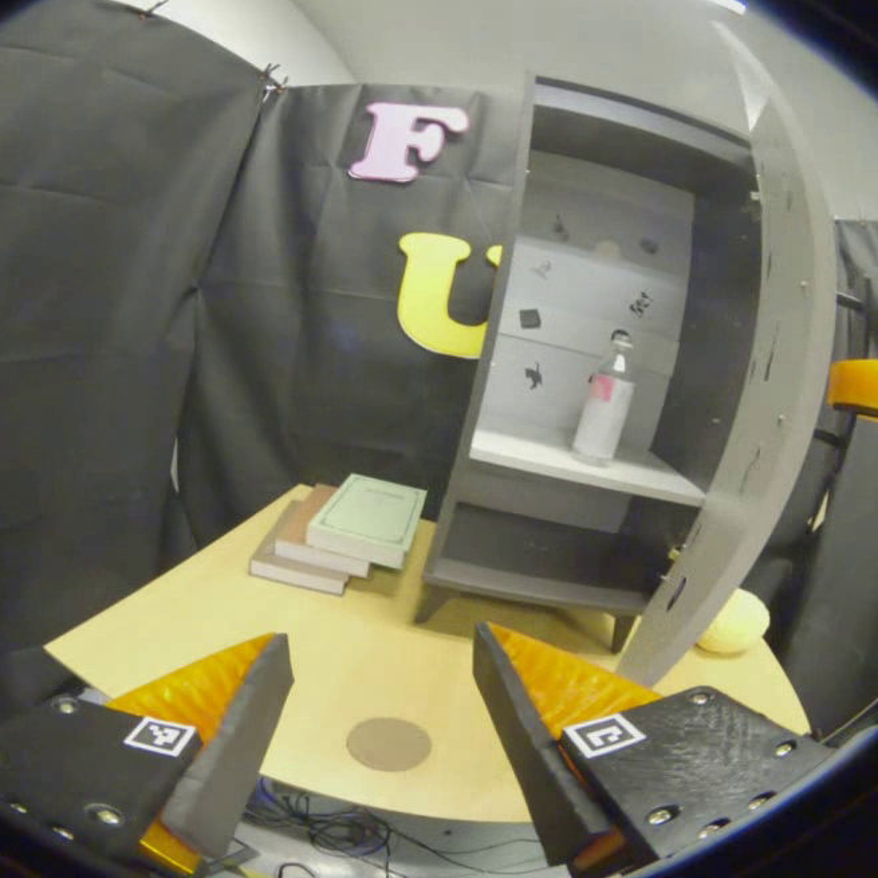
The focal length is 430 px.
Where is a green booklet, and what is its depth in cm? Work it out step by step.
Pixel: (363, 522)
Opposite edges: (325, 506), (415, 531)
Size in pixels = sqrt((415 - 325)**2 + (531 - 506)**2) = 93 px
Actual size ~ 17.0 cm
Depth = focal length * actual size / size in pixels = 430 * 17.0 / 93 = 78.6 cm
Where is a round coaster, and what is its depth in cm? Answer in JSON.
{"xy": [388, 740], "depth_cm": 37.9}
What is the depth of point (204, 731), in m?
0.07
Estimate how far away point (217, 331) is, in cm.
103.6
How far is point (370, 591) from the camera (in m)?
0.69
